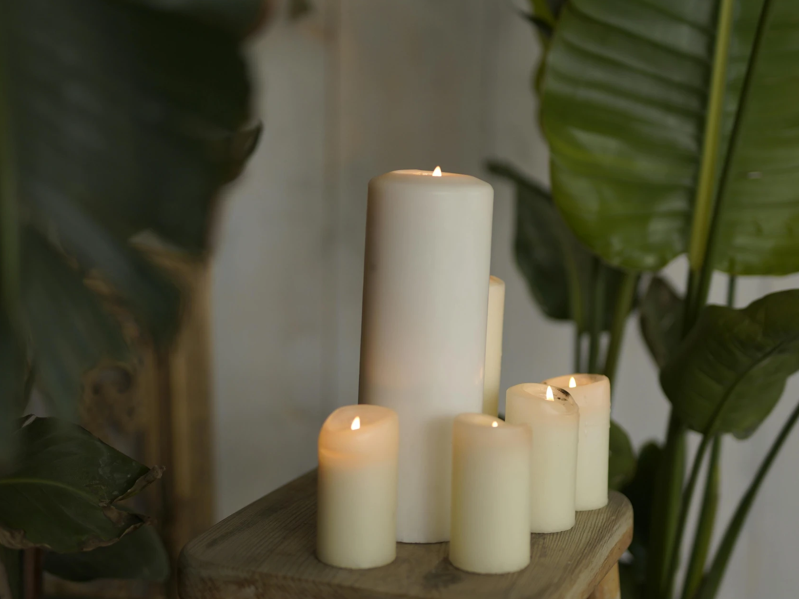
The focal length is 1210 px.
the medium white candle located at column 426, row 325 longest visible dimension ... 9.5 inches
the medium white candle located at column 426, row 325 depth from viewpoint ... 31.2 inches
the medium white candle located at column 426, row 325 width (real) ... 3.2 inches
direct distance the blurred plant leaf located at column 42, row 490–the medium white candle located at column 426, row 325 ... 11.7 inches
